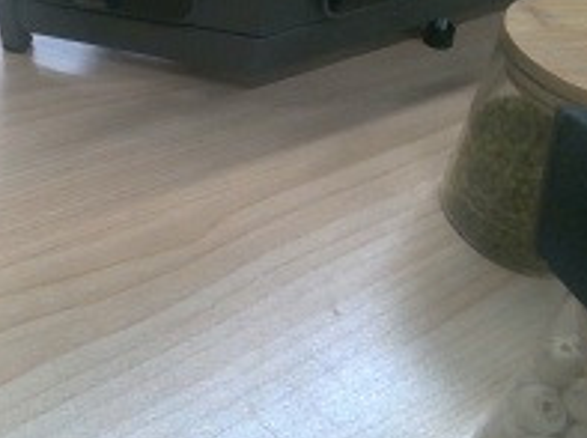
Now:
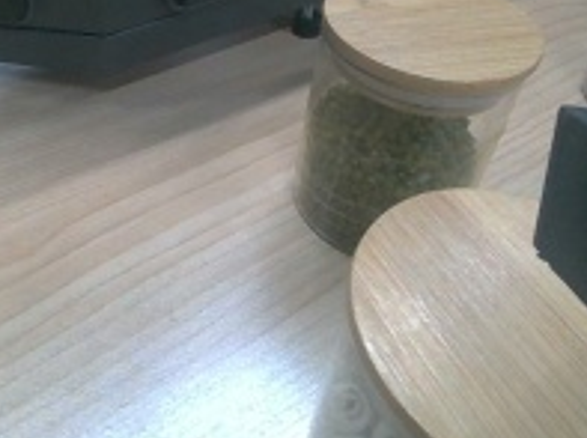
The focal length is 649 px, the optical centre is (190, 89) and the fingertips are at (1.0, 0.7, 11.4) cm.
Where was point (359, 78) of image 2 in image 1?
[542, 98]
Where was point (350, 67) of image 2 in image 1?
[535, 86]
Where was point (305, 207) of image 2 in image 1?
[456, 215]
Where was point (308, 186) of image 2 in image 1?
[463, 195]
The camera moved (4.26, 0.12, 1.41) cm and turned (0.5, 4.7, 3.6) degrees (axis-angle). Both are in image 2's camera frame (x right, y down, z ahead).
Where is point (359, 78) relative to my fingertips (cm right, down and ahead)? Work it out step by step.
Same point in image 1: (542, 98)
Lens distortion: small
Without the rotation = (542, 98) rotated by (-0.5, -4.7, -3.6) degrees = (476, 84)
Parallax in x = 476 - 359 = 117 px
Pixels from centre = 476 - 190 = 286 px
Depth = (focal length * move right - pixels from centre * move ahead) / parallax = (649 * 4.26 - 286 * 1.41) / 117 = (2764.74 - 403.26) / 117 = 2361.48 / 117 = 20.2 cm
Right of the camera = (x - centre x) * depth / focal length = (359 - 190) * 20.2 / 649 = 5.3 cm
Down from the camera = (y - centre y) * depth / focal length = (78 - 89) * 20.2 / 649 = -0.3 cm
Offset = (right, down, depth) - fingertips = (5.3, -0.3, 20.2) - (1.0, 0.7, 11.4) = (4.3, -1.0, 8.8) cm
Would closing now pinch that exact spot? no
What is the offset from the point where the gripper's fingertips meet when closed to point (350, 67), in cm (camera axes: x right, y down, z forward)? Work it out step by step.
Same point in image 1: (535, 86)
Lens distortion: small
Without the rotation = (535, 86) rotated by (-0.5, -4.7, -3.6) degrees = (469, 72)
Parallax in x = 469 - 350 = 119 px
Pixels from centre = 469 - 190 = 279 px
Depth = (focal length * move right - pixels from centre * move ahead) / parallax = (649 * 4.26 - 279 * 1.41) / 119 = (2764.74 - 393.39) / 119 = 2371.35 / 119 = 19.9 cm
Right of the camera = (x - centre x) * depth / focal length = (350 - 190) * 19.9 / 649 = 4.9 cm
Down from the camera = (y - centre y) * depth / focal length = (67 - 89) * 19.9 / 649 = -0.7 cm
Offset = (right, down, depth) - fingertips = (4.9, -0.7, 19.9) - (1.0, 0.7, 11.4) = (3.9, -1.4, 8.5) cm
Would closing now pinch that exact spot? no
